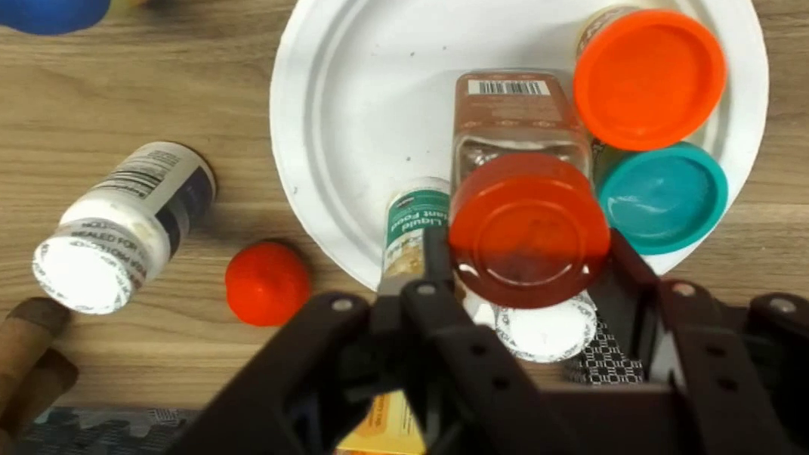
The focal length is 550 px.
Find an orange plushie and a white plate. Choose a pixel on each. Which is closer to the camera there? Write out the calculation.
Orange plushie: pixel (266, 284), depth ≈ 27.6 cm
White plate: pixel (405, 25), depth ≈ 24.2 cm
Depths: 24.2 < 27.6
Closer: white plate
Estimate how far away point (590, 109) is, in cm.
20.4
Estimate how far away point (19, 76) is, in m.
0.27
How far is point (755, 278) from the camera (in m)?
0.30
